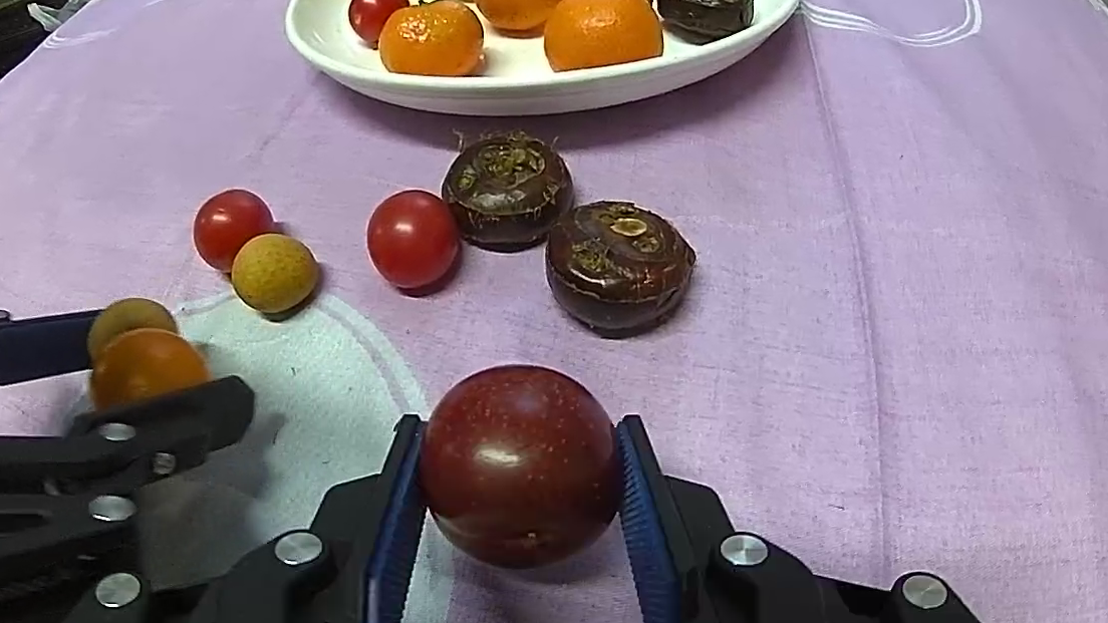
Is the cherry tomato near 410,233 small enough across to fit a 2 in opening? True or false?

true

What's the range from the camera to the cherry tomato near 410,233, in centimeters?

18.1 cm

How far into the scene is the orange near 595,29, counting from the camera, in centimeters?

20.7 cm

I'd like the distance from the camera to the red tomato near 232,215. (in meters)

0.192 m

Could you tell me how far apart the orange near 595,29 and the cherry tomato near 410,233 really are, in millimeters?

99 mm

